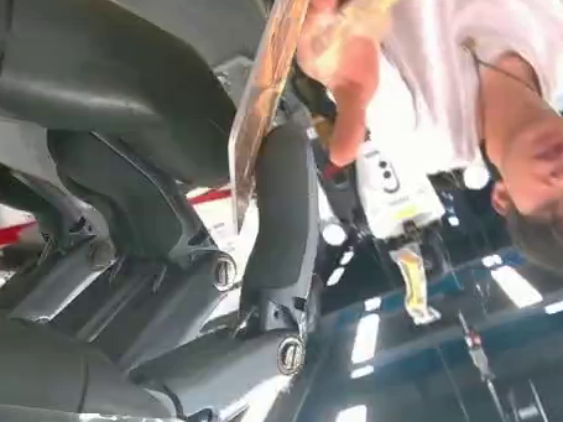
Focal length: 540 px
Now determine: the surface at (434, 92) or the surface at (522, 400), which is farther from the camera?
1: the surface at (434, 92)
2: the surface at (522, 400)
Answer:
2
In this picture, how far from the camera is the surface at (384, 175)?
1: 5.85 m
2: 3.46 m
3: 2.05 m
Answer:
3
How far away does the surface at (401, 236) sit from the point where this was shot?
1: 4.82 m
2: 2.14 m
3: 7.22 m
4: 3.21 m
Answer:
2
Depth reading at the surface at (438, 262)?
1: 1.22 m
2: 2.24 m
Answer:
2
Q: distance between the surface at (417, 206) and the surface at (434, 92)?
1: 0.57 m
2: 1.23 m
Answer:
2
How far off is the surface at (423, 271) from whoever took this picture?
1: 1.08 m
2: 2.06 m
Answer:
2
